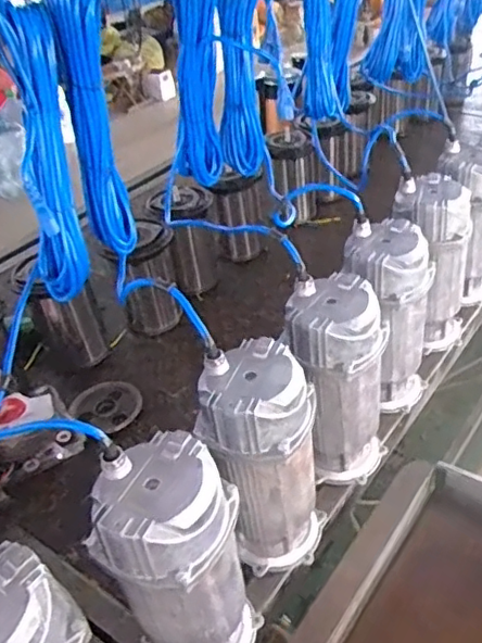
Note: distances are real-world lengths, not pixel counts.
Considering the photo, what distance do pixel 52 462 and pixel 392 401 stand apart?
572 mm

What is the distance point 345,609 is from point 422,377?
44.6cm

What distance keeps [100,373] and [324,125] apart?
33.20 inches

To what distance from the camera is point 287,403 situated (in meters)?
0.661

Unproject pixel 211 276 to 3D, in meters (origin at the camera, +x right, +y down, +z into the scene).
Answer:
(-0.068, -0.104, 1.422)

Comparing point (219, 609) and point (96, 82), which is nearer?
point (219, 609)

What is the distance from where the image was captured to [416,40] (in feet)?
4.715

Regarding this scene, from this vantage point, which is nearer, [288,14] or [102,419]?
[102,419]

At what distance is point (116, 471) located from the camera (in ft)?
1.959

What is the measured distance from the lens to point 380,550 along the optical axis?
829 mm

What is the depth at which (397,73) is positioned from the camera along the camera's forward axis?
1.529 meters

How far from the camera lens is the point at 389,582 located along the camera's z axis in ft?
2.942

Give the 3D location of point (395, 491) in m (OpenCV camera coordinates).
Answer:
(0.230, 0.252, 0.899)

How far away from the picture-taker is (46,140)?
2.581ft

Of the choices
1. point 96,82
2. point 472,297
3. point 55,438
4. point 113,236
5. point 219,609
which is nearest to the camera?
point 219,609

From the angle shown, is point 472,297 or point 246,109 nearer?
point 246,109

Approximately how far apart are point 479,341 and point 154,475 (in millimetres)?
2123

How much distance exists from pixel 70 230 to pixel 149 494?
405 mm

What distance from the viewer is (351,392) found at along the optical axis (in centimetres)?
79.9

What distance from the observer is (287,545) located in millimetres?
810

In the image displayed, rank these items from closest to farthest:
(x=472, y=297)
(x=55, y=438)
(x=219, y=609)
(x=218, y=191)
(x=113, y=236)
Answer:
(x=219, y=609), (x=113, y=236), (x=55, y=438), (x=472, y=297), (x=218, y=191)

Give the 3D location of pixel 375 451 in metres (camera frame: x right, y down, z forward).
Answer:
(0.205, 0.198, 0.926)

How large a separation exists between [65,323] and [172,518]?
720mm
